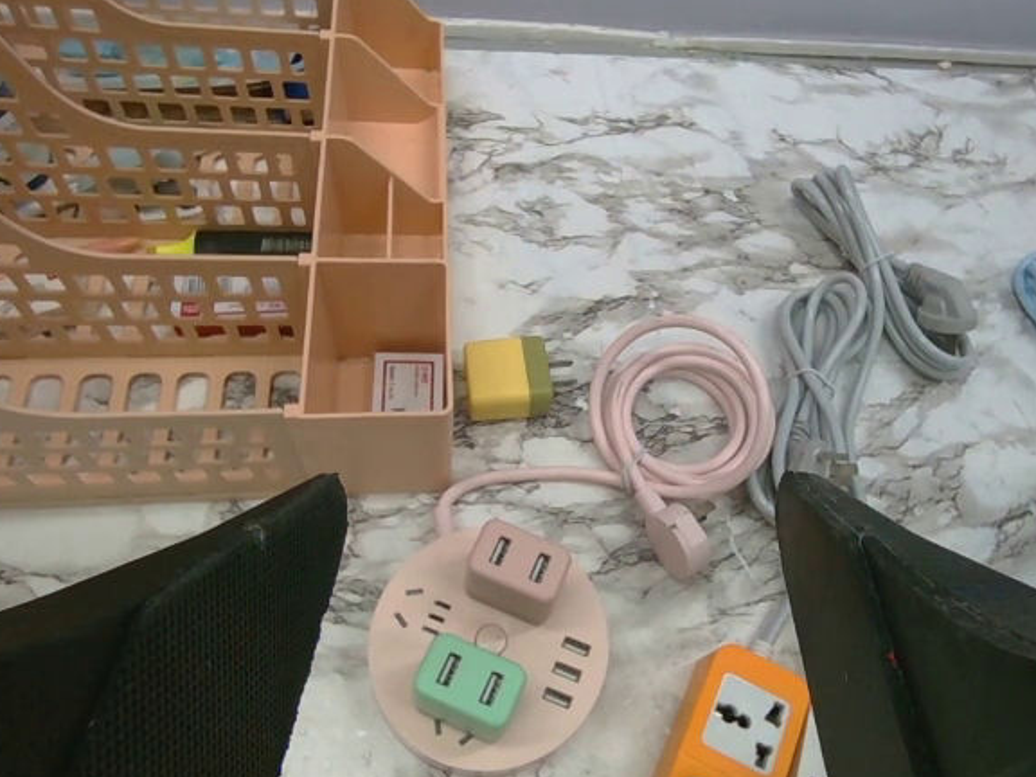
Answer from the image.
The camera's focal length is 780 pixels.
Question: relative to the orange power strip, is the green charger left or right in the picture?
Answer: left

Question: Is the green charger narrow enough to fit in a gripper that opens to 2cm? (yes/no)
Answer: No

